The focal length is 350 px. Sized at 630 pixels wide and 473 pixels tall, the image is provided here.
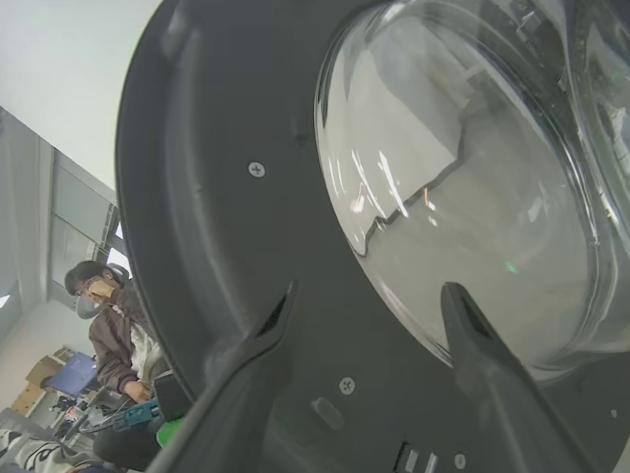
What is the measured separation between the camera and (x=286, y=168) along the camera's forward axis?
6.72 inches

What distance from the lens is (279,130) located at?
0.571 feet

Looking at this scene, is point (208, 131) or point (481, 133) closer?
point (208, 131)

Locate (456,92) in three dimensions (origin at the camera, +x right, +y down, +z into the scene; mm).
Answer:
(81, -82, 185)

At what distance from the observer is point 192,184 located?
150 mm

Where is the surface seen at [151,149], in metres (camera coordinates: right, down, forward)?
(-0.067, -0.036, 0.151)

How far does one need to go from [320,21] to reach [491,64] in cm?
10.2

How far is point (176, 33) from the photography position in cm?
16.3

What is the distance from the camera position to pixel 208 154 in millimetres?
155

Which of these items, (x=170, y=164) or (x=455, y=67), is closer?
(x=170, y=164)

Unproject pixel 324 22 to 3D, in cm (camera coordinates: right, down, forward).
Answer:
(0.5, -12.2, 19.4)

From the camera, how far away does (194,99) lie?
16.0 cm

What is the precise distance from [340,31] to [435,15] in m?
0.057

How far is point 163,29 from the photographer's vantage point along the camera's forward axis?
0.535 ft

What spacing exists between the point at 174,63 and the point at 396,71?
0.370 feet

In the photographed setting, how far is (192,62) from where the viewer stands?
0.163 meters

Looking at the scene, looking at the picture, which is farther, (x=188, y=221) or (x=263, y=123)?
(x=263, y=123)

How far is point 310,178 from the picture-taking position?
175mm

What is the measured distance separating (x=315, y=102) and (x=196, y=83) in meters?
0.059

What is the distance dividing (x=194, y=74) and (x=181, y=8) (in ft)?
0.113

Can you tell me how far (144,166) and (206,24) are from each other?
7.6cm
